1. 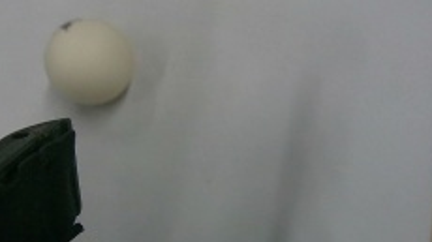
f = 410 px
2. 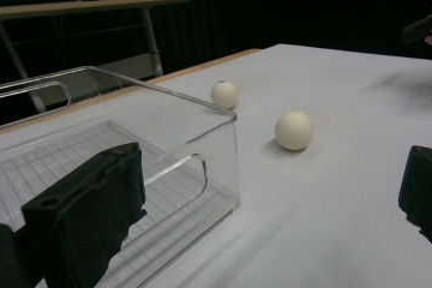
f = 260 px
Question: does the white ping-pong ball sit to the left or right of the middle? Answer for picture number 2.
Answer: Right

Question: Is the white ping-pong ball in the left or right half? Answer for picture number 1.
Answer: Left

